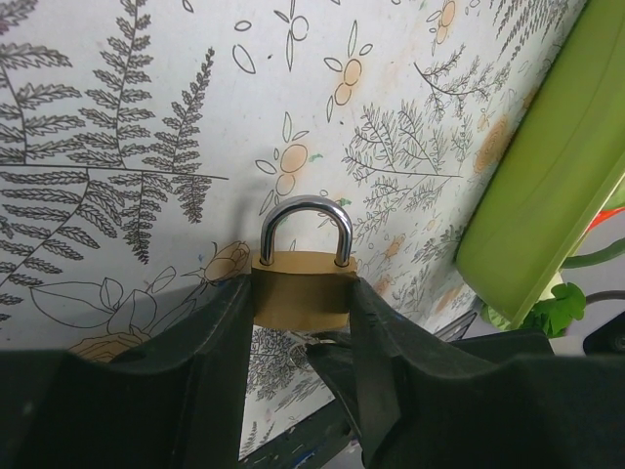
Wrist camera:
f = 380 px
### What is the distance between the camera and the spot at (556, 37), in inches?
10.6 in

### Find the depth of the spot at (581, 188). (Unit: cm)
27.0 cm

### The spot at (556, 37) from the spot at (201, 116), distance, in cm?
28.8 cm

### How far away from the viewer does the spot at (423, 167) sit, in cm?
21.8 cm

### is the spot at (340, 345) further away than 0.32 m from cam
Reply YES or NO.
NO

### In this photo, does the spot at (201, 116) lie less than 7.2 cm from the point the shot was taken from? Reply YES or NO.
NO

